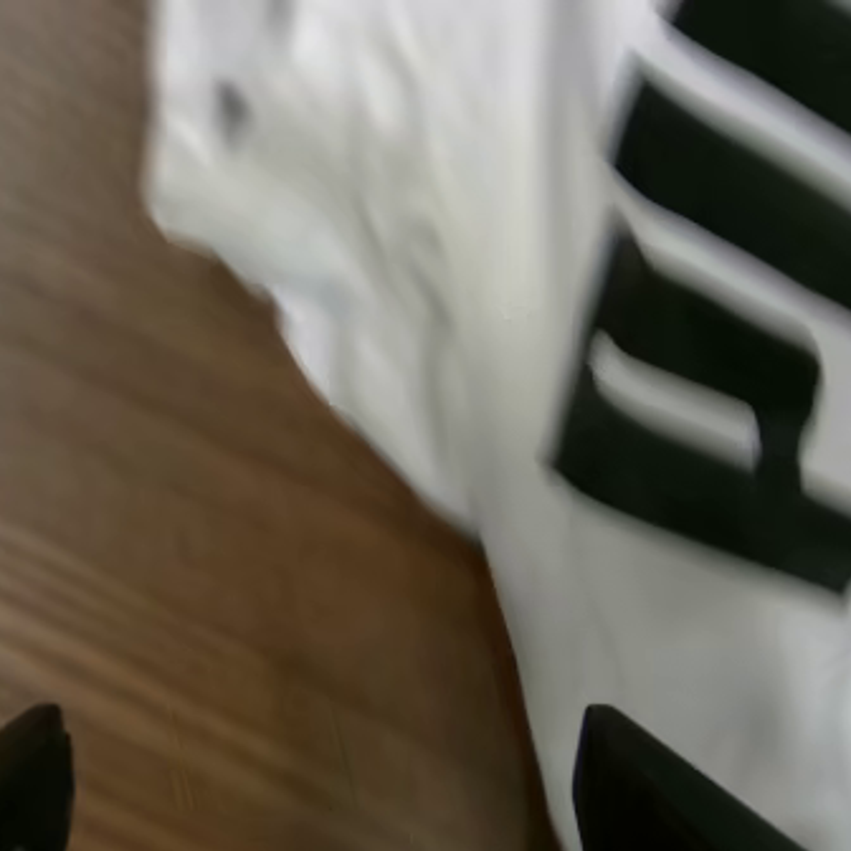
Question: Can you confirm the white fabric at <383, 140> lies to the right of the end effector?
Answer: yep

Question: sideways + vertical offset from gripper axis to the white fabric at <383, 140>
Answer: It's 11 mm to the right and 58 mm up in the gripper's frame.

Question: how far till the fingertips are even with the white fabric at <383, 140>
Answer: The white fabric at <383, 140>: 99 mm.

